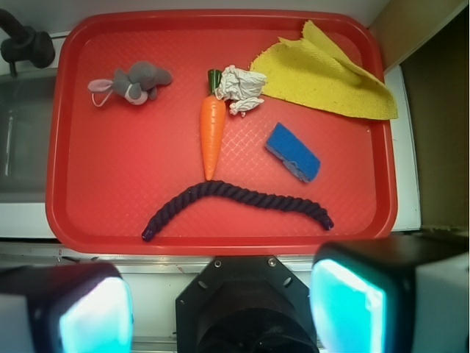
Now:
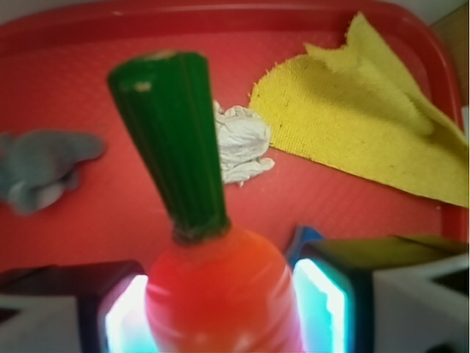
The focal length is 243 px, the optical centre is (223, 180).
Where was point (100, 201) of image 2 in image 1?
[167, 107]
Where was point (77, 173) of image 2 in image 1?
[157, 90]
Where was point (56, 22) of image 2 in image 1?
[155, 13]
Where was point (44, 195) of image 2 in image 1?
[142, 95]
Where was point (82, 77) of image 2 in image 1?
[165, 42]
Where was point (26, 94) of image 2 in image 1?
[133, 48]
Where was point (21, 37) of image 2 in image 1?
[133, 18]
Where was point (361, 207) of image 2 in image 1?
[319, 125]
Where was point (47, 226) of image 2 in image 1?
[135, 117]
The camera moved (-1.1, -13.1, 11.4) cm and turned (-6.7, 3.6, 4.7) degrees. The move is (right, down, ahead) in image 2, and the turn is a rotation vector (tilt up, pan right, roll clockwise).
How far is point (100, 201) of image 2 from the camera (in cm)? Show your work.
Match in image 1: (167, 107)
Lens distortion: small
Without the rotation = (167, 107) rotated by (6.7, -3.6, -4.7) degrees = (140, 79)
Disparity in y = 79 - 201 = -122 px
Pixels from centre = 79 - 180 = -101 px
Depth = (focal length × move down - pixels from centre × move ahead) / disparity = (243 × (-13.1) - (-101) × 11.4) / (-122) = (-3183.3 - (-1151.4)) / (-122) = -2031.9 / (-122) = 16.7 cm
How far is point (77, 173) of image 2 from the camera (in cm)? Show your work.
Match in image 1: (157, 90)
Lens distortion: small
Without the rotation = (157, 90) rotated by (6.7, -3.6, -4.7) degrees = (127, 61)
Disparity in y = 61 - 173 = -112 px
Pixels from centre = 61 - 180 = -119 px
Depth = (focal length × move down - pixels from centre × move ahead) / disparity = (243 × (-13.1) - (-119) × 11.4) / (-112) = (-3183.3 - (-1356.6)) / (-112) = -1826.7 / (-112) = 16.3 cm
